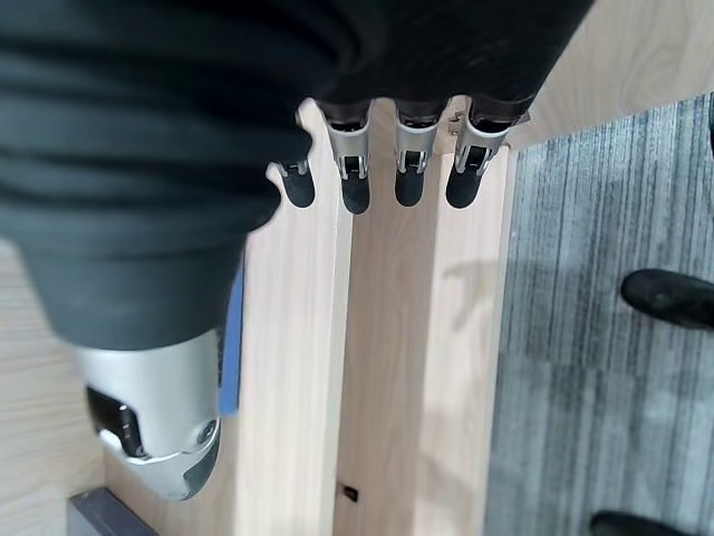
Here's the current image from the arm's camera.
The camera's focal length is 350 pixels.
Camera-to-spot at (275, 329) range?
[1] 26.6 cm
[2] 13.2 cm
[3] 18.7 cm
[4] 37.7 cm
[1] 26.6 cm
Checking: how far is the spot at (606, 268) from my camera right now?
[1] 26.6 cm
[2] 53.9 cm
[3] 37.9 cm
[2] 53.9 cm
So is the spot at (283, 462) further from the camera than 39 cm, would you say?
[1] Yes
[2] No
[2] No
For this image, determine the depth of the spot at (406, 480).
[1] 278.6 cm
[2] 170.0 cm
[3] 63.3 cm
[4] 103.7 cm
[3] 63.3 cm
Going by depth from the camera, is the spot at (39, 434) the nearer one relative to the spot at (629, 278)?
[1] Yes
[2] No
[1] Yes
